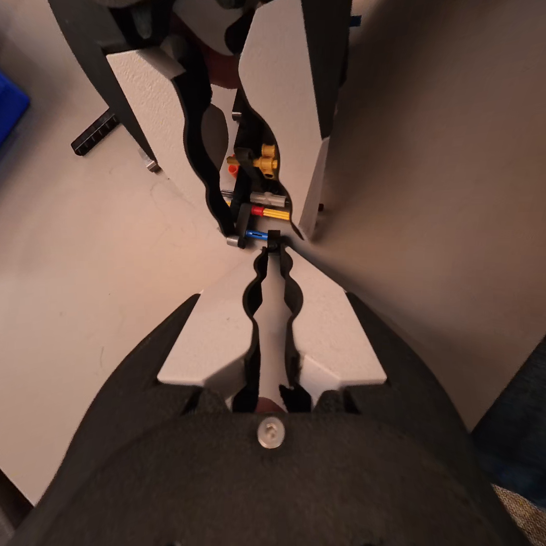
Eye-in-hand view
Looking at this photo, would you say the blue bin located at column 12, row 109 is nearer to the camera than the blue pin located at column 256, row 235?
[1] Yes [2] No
[2] No
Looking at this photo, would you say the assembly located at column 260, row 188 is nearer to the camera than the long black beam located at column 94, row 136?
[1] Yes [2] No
[1] Yes
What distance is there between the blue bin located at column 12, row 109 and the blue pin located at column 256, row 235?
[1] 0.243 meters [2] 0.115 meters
[1] 0.243 meters
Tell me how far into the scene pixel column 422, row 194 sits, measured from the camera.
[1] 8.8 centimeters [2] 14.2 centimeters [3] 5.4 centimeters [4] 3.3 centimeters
[2] 14.2 centimeters
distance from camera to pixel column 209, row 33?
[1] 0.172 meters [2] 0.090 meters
[2] 0.090 meters
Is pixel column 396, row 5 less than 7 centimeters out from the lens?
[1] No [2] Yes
[1] No
